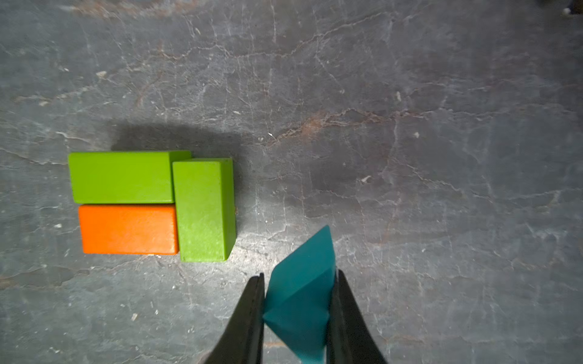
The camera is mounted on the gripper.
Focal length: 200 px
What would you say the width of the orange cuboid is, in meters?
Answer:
0.031
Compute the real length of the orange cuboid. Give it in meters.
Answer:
0.062
